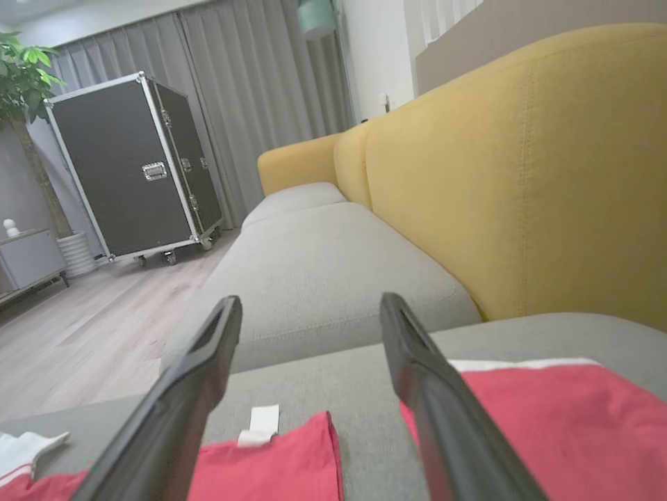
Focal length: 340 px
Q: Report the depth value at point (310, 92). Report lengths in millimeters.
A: About 3387 mm from the camera.
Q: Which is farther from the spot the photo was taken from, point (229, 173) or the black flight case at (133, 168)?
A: That's point (229, 173).
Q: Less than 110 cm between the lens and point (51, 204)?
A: No
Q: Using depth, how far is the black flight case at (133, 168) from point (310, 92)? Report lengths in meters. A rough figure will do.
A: roughly 1.83 m
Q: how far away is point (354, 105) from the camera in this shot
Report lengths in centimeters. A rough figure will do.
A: Depth: 326 cm.
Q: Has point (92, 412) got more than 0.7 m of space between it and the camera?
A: No
